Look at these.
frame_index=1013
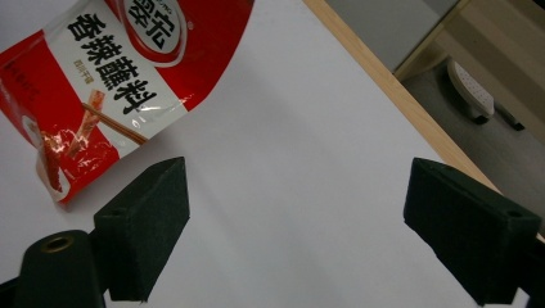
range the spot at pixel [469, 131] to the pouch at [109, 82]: 1792 mm
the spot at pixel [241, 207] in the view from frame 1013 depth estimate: 252 mm
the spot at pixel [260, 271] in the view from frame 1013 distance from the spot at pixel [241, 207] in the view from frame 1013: 57 mm
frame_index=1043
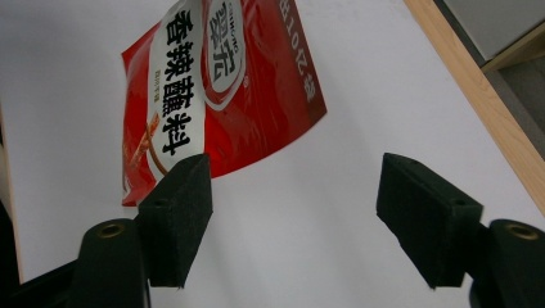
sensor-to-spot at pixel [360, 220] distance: 274 mm
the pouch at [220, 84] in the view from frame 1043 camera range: 154 mm
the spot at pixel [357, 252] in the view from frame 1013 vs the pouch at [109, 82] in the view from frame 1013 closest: The pouch at [109, 82] in the view from frame 1013
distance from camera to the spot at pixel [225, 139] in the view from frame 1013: 283 mm
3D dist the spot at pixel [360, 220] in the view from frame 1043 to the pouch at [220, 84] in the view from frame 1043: 196 mm
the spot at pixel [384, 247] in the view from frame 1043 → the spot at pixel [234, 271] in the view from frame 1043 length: 145 mm
